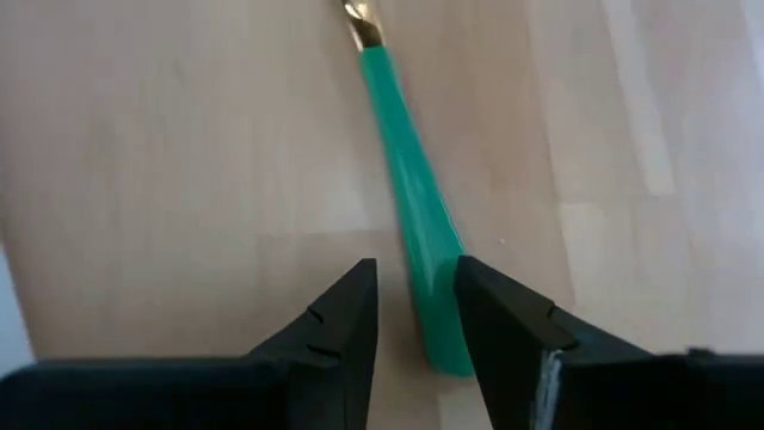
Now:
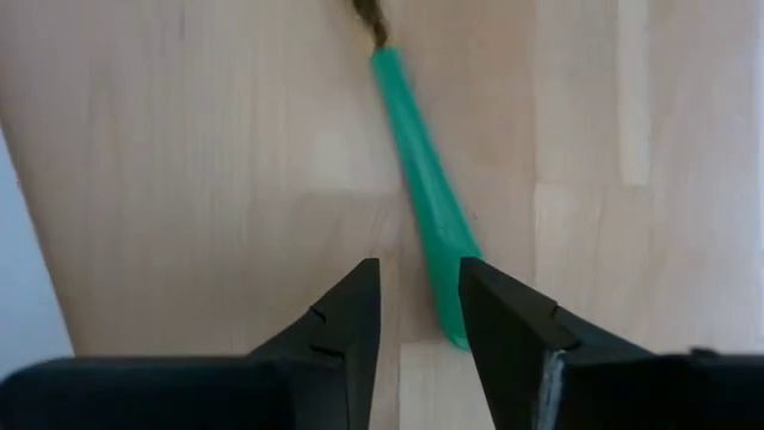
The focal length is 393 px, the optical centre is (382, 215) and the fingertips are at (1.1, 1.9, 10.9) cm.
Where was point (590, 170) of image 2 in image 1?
[612, 182]
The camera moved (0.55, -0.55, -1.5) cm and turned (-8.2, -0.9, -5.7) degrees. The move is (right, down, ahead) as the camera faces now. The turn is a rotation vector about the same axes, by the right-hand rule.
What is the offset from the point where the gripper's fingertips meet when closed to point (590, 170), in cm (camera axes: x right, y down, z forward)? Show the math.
In image 1: (612, 182)
Lens distortion: small
Without the rotation = (612, 182) rotated by (8.2, 0.9, 5.7) degrees = (630, 148)
Shift in x = 630 - 590 = 40 px
Pixels from centre = 630 - 382 = 248 px
Depth = (focal length * move right - pixels from centre * move ahead) / shift = (393 * 0.55 - 248 * (-1.5)) / 40 = (216.15 - (-372)) / 40 = 588.15 / 40 = 14.7 cm
Right of the camera = (x - centre x) * depth / focal length = (590 - 382) * 14.7 / 393 = 7.8 cm
Down from the camera = (y - centre y) * depth / focal length = (170 - 215) * 14.7 / 393 = -1.7 cm
Offset = (right, down, depth) - fingertips = (7.8, -1.7, 14.7) - (1.1, 1.9, 10.9) = (6.7, -3.6, 3.8) cm
Would the fingertips close on that exact spot? no
